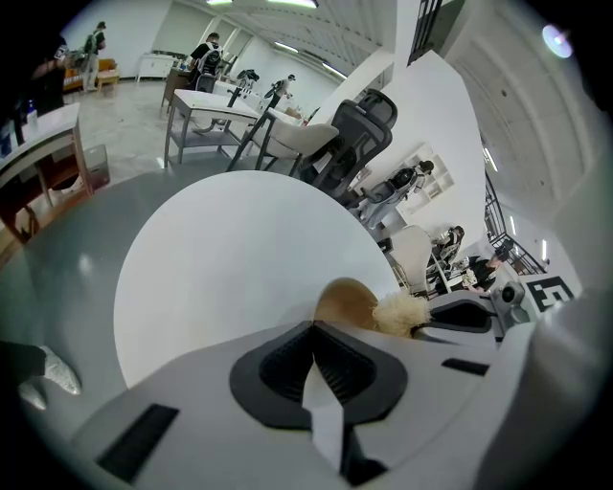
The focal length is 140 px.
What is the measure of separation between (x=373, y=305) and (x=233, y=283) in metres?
0.15

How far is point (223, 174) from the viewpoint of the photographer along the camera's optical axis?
0.622ft

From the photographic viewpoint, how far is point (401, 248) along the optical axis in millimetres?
806

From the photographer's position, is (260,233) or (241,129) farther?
(241,129)

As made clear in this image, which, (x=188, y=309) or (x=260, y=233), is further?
(x=260, y=233)

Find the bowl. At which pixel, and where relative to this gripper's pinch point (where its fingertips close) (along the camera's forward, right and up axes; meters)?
(343, 301), offset (0.049, 0.032, -0.009)

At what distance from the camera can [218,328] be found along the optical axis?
0.10m

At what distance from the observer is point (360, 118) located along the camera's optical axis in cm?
67.4

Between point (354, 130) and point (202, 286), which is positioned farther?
point (354, 130)

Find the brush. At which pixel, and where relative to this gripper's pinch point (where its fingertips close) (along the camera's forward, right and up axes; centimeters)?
(402,312), offset (0.3, 7.8, -0.6)

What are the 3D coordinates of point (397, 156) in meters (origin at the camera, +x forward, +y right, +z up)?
(2.275, 1.707, 1.781)

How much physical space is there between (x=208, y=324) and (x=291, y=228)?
6.58 inches

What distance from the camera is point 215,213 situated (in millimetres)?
155

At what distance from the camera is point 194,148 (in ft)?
3.52

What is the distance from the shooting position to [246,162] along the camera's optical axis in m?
1.43

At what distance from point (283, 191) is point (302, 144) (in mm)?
788

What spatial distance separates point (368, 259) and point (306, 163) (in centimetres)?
101.5

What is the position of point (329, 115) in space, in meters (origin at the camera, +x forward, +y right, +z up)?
(1.765, 0.311, 2.062)

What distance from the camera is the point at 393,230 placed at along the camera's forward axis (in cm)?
290.5
